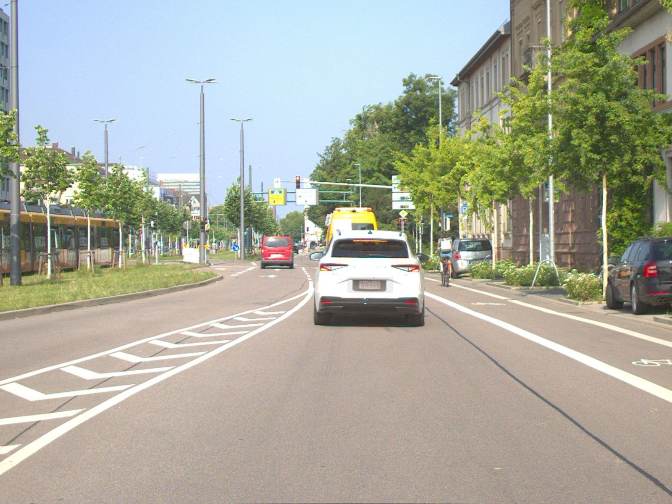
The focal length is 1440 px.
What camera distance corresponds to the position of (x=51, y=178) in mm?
53023

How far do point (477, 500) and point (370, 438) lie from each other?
8.72 feet

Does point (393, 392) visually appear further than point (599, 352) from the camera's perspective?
No

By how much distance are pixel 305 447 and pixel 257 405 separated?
2.79 meters

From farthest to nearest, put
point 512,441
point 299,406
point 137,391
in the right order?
point 137,391 > point 299,406 > point 512,441

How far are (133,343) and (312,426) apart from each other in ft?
33.1

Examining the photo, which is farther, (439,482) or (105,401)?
(105,401)

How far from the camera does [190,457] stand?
33.8 feet

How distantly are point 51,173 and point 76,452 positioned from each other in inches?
1727

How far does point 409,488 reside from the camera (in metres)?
9.03

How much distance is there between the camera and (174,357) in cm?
1912

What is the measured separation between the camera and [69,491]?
8.88 m

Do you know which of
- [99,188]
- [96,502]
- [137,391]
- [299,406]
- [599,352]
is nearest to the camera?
[96,502]

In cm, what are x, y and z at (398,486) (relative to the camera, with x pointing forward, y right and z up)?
(910, 39, -148)

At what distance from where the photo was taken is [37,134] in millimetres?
43625

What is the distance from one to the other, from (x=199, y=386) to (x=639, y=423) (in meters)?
5.07

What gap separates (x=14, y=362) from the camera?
18.1 m

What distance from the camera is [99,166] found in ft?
207

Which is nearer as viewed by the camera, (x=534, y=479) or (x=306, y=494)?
(x=306, y=494)

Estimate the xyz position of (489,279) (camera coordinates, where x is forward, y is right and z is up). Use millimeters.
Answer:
(53781, 5759, -1014)

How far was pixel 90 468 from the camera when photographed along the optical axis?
31.9 feet

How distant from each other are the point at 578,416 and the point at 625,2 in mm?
40411

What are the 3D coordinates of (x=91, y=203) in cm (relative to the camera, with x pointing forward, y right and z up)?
(6339, -1076, 214)
